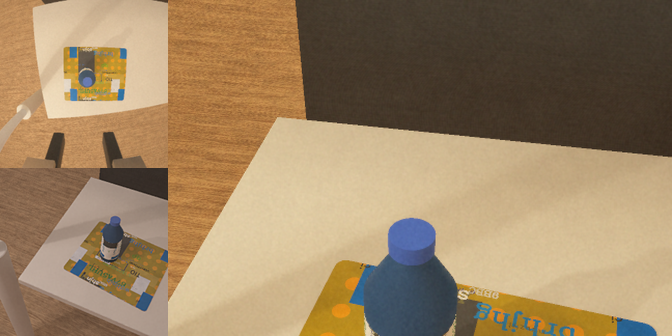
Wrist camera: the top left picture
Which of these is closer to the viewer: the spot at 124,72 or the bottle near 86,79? Closer: the bottle near 86,79
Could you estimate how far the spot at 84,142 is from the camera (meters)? Its depth is about 1.655 m.
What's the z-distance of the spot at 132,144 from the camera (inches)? Approximately 66.0 in.
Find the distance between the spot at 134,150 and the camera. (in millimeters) The depth is 1711 mm.
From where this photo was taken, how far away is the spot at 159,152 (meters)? It's about 1.756 m away.
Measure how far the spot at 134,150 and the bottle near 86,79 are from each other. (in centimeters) 194.2 cm
